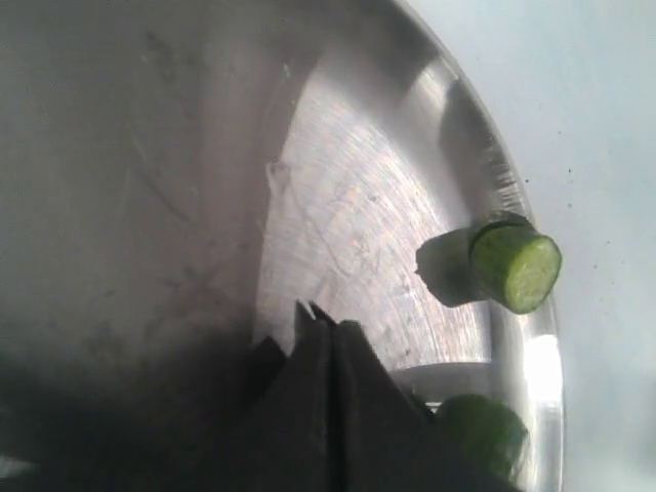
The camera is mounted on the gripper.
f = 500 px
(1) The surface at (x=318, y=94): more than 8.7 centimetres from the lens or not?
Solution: yep
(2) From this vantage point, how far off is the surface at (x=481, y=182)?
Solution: around 17.9 centimetres
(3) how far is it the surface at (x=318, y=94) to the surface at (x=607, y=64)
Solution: around 22.5 centimetres
